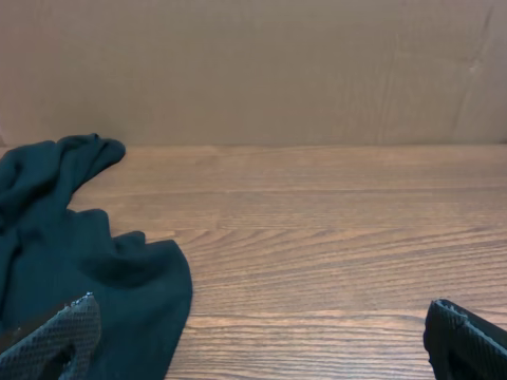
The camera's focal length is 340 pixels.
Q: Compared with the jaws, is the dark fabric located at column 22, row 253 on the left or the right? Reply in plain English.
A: Compared with the jaws, the dark fabric located at column 22, row 253 is off to the left.
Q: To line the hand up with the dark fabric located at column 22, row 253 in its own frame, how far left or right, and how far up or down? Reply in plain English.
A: Aligning the claw with the dark fabric located at column 22, row 253 in gripper coordinates takes 9.0 inches to the left and 4.8 inches down.
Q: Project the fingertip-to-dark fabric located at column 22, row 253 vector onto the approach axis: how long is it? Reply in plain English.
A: To be level with the dark fabric located at column 22, row 253, the gripper must still advance 7.5 inches.
